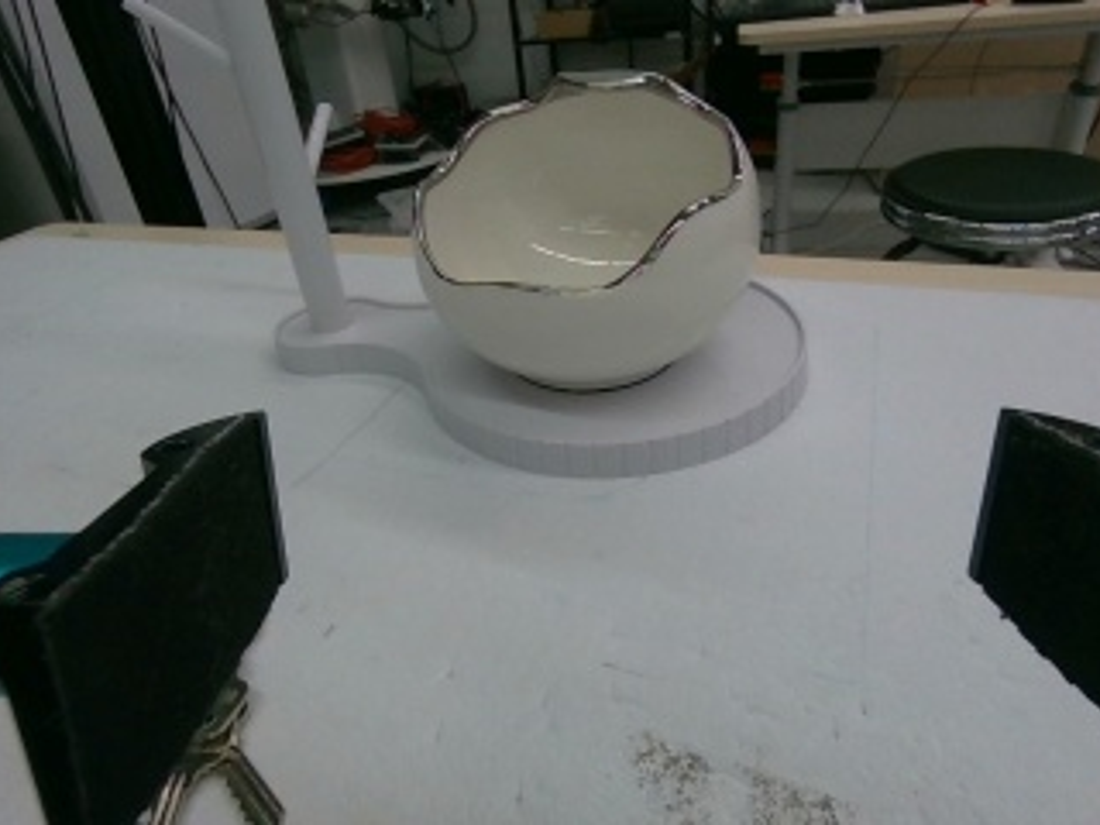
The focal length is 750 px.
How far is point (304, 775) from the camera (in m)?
0.19
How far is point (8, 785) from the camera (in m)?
0.19
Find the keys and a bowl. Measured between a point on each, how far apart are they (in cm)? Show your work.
Keys: pixel (214, 764), depth ≈ 18.8 cm
Bowl: pixel (592, 242), depth ≈ 34.4 cm
Gap in the image plane ≈ 19.8 cm
Depth gap = 34.4 − 18.8 = 15.6 cm
Distance = √(gap in the image plane² + depth gap²) = √(19.8² + 15.6²) = 25.2 cm
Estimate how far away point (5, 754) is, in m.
0.20
